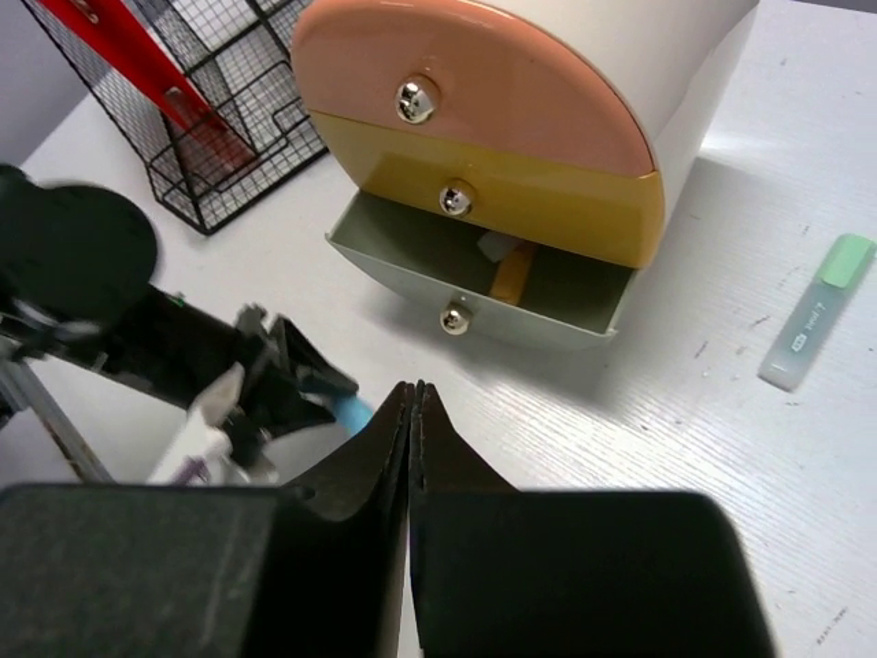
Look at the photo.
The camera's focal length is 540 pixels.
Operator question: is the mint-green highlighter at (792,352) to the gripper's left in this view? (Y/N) N
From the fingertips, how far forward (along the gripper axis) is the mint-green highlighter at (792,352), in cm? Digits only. 13
